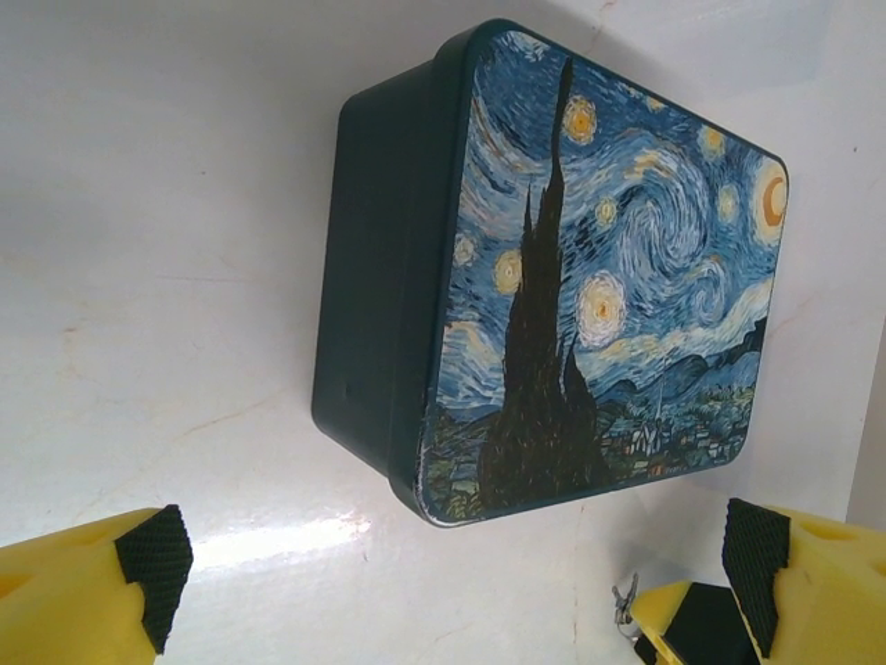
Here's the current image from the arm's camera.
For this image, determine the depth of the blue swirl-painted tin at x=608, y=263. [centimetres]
16.4 cm or so.
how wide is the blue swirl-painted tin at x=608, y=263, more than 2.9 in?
Yes.
